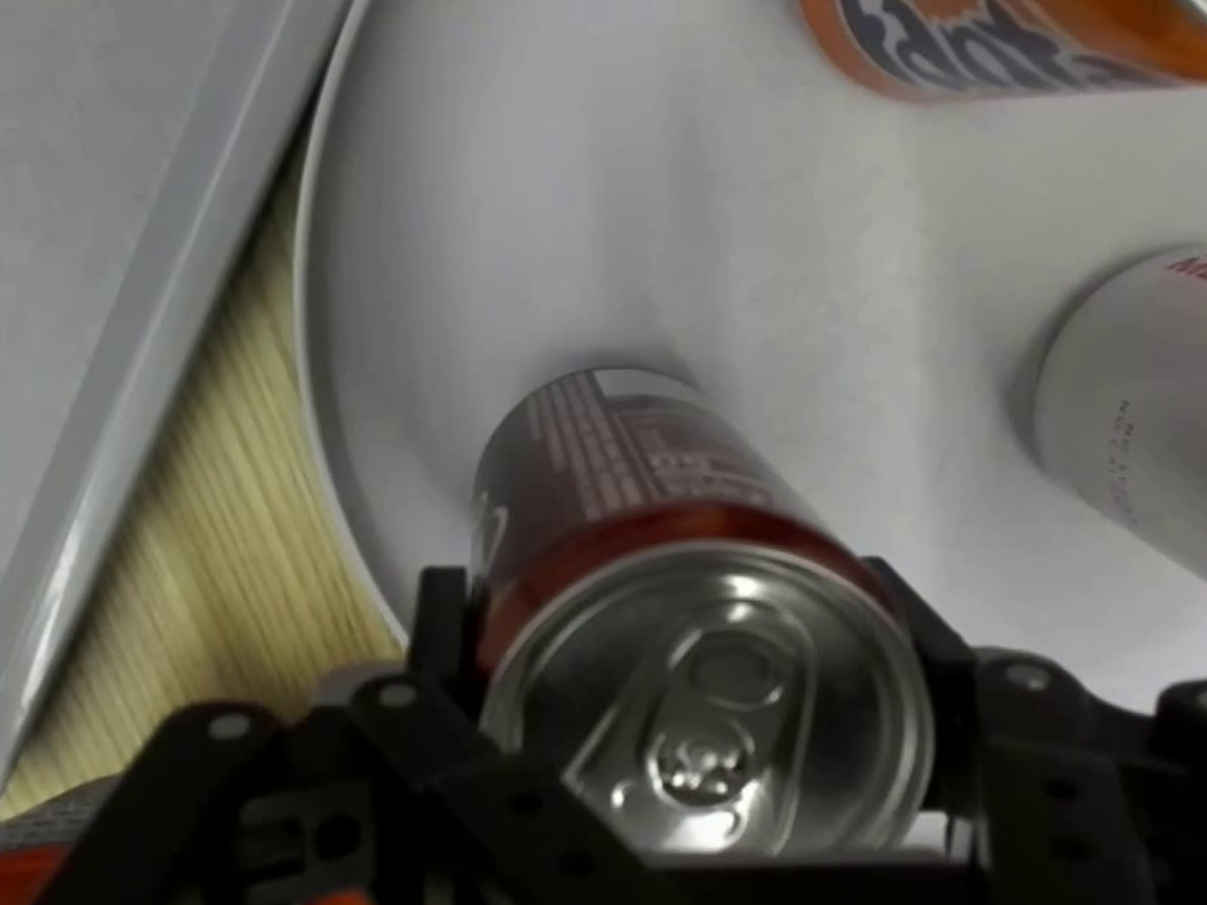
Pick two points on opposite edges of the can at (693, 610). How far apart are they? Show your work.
True size ≈ 5.2 cm
Edges: (483, 615), (892, 607)
Size in the image = √((892 − 483)² + (615 − 607)²) = 409 px
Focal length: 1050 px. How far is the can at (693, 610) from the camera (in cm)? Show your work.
Distance from the camera = focal length × true size ÷ size in the image = 1050 × 5.2 ÷ 409 = 13.3 cm
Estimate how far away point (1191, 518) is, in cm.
17.5
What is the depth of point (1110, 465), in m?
0.196
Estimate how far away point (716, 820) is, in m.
0.141
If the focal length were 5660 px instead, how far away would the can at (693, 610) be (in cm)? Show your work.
Distance from the camera = focal length × true size ÷ size in the image = 5660 × 5.2 ÷ 409 = 72.0 cm
